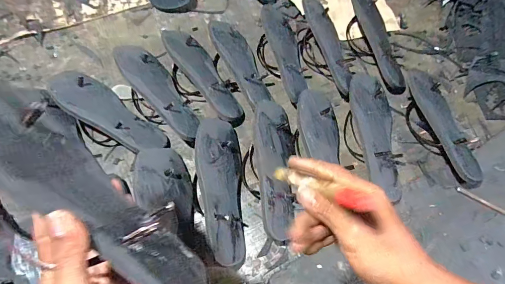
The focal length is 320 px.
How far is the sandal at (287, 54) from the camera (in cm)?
68.5
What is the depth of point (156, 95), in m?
0.614
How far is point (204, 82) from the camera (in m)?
0.635
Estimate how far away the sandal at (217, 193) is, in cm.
55.8
